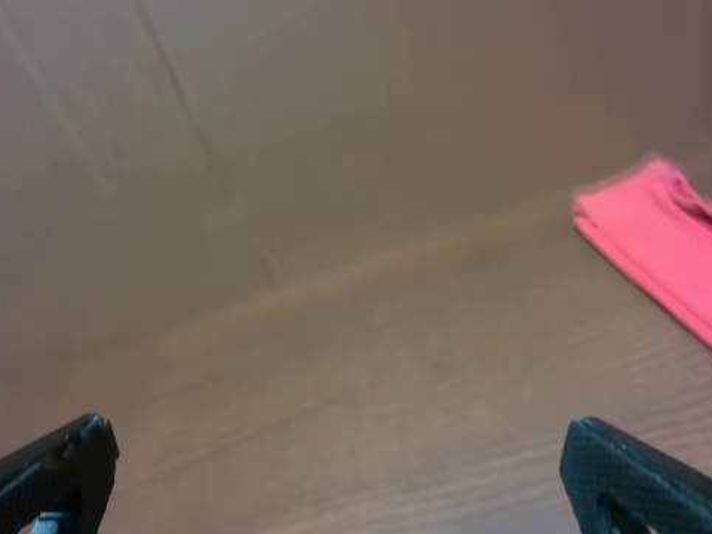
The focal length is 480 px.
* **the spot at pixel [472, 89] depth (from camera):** 590 mm
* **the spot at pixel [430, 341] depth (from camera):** 473 mm
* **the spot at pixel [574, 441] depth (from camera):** 93 mm
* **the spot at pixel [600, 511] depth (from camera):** 85 mm
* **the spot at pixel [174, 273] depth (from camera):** 655 mm
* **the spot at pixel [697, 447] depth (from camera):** 305 mm
